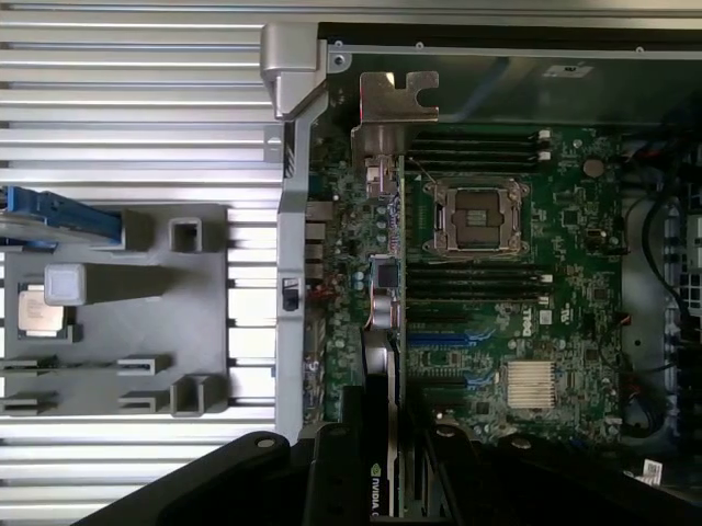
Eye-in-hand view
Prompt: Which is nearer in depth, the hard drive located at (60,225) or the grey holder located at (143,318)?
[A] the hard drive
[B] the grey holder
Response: A

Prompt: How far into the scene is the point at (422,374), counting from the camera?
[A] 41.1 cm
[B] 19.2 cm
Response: A

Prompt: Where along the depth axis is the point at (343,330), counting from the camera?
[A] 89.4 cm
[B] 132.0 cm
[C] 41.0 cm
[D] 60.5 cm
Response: C

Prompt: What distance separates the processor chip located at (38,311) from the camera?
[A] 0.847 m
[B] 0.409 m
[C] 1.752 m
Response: B

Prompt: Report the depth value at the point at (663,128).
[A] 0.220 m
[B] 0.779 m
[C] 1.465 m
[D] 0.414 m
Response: D

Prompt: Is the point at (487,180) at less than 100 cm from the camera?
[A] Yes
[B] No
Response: A

